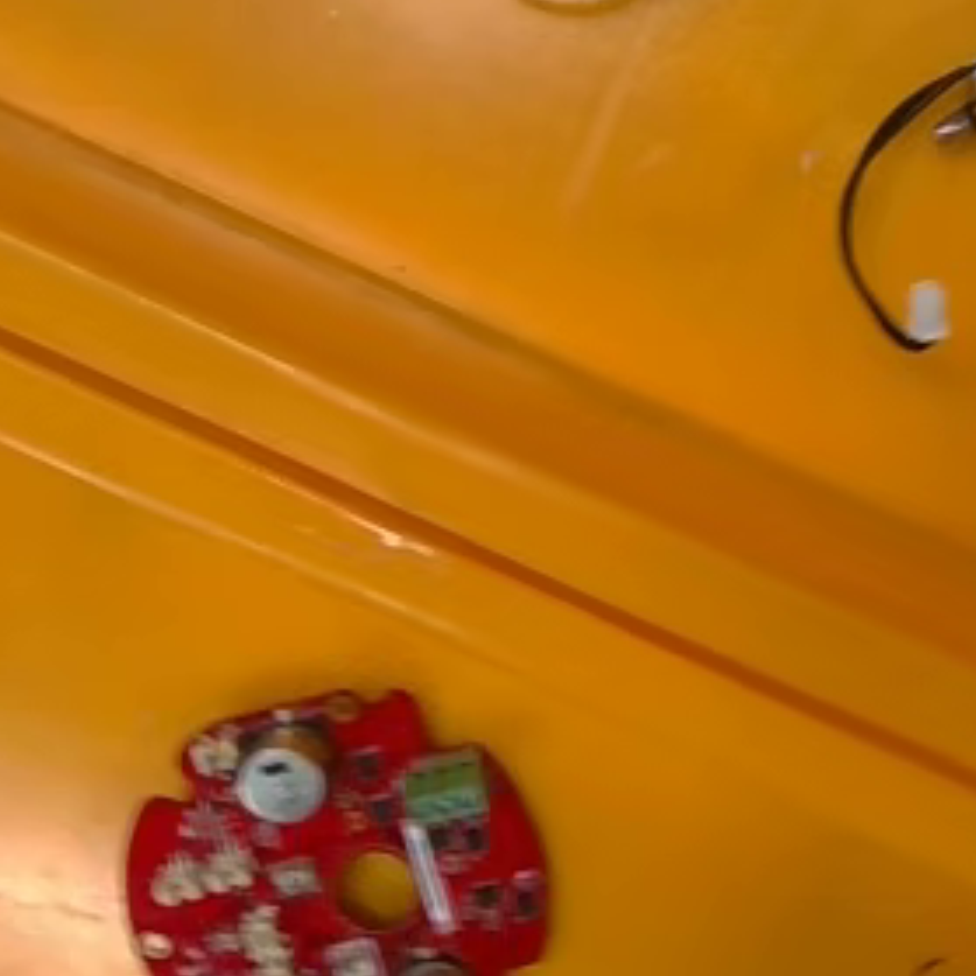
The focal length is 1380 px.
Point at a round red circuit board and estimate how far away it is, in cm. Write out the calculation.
Location: (246, 907)
Endpoints: (139, 940), (536, 841)
Size in pixels = √((536 - 139)² + (940 - 841)²) = 409 px
Real size ≈ 9.0 cm
Depth = focal length · real size / size in pixels = 1380 · 9.0 / 409 = 30.4 cm
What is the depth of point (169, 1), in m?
0.255
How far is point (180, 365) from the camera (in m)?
0.211
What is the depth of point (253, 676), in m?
0.294
